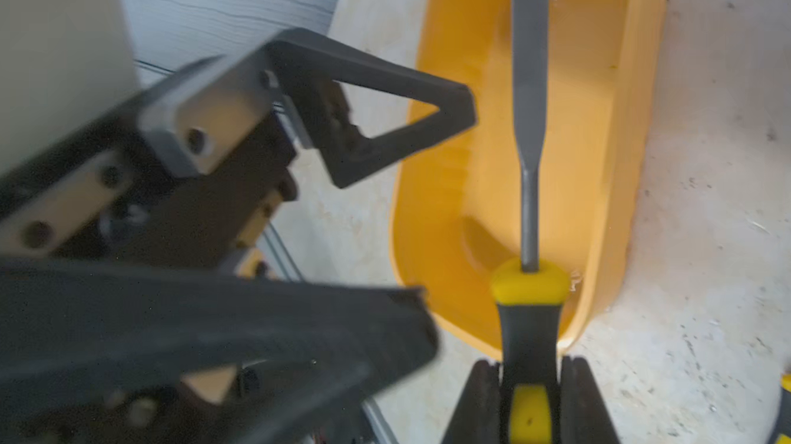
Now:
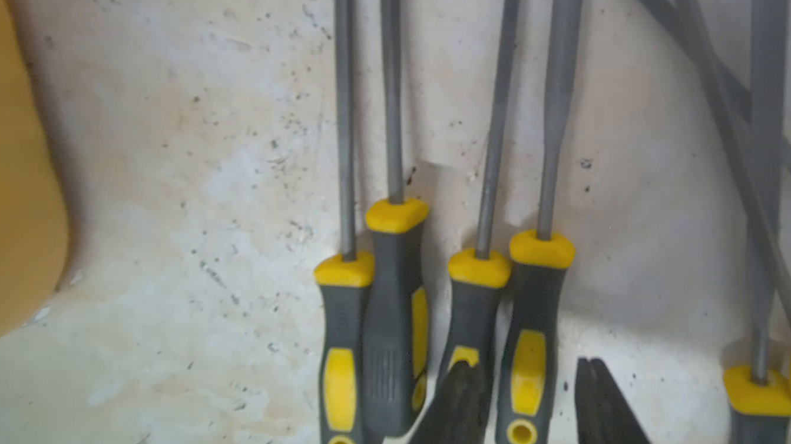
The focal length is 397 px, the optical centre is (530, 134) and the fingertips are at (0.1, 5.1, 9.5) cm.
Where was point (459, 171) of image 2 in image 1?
out of view
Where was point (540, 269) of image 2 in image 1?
out of view
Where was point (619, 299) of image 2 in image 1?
out of view
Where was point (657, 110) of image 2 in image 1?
out of view
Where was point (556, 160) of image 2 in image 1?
out of view
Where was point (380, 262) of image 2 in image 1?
out of view
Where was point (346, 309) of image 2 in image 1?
out of view
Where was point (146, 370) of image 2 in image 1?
[621, 379]
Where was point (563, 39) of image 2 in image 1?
out of view
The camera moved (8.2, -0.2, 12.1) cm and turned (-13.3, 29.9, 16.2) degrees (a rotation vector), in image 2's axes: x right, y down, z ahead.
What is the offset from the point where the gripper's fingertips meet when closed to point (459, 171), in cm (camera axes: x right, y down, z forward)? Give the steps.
In image 1: out of view, so can't triangulate
Estimated depth: about 10.9 cm
Right of the camera = (x - centre x) * depth / focal length = (459 - 530) * 10.9 / 397 = -1.9 cm
Down from the camera = (y - centre y) * depth / focal length = (171 - 134) * 10.9 / 397 = 1.0 cm
From the fingertips = (right, down, depth) - fingertips = (-1.9, 1.0, 10.9) - (0.1, 5.1, 9.5) = (-2.0, -4.1, 1.4) cm
Between the fingers? no
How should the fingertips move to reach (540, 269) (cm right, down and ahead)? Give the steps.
In image 1: out of view, so can't triangulate
Estimated depth: about 10.2 cm
Right of the camera: about 0.3 cm
Down from the camera: about 3.2 cm
From the fingertips = (right, down, depth) - fingertips = (0.3, 3.2, 10.2) - (0.1, 5.1, 9.5) = (0.2, -1.9, 0.7) cm
Between the fingers? maybe
